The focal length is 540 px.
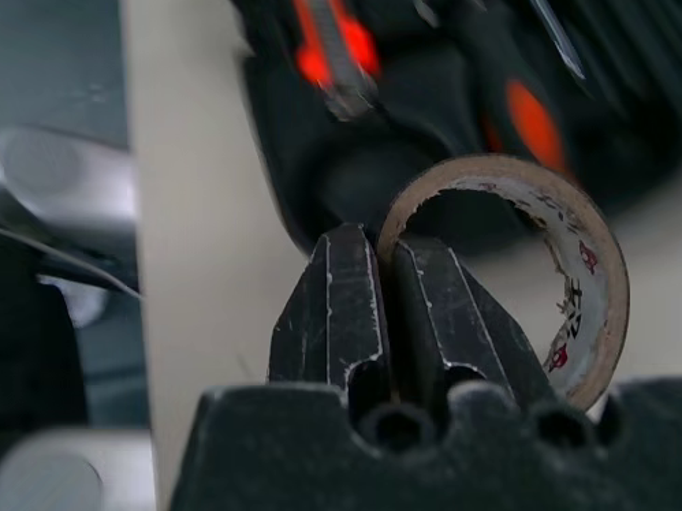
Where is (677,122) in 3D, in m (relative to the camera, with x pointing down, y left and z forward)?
(-0.045, -0.113, 0.178)

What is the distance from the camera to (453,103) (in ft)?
0.63

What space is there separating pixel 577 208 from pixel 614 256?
0.01 metres

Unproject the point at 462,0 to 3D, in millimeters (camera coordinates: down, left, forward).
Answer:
(-103, -49, 213)

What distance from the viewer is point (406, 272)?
8.0cm

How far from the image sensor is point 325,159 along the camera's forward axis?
0.20m

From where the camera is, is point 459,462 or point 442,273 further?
point 442,273

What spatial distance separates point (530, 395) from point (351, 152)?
147mm

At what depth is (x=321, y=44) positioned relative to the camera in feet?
0.70

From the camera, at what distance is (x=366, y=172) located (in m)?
0.20

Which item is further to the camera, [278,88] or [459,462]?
[278,88]

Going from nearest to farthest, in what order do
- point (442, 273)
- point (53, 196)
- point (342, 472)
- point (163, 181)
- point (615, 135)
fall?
point (342, 472), point (442, 273), point (615, 135), point (163, 181), point (53, 196)

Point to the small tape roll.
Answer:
[552, 263]

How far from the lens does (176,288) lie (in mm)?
209

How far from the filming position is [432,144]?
0.19m

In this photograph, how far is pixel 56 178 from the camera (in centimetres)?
40.1

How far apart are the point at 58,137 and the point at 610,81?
0.39 metres

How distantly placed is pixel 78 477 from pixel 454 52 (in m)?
0.31
